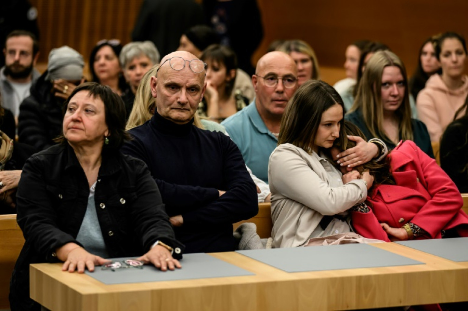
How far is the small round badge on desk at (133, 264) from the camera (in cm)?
498.5
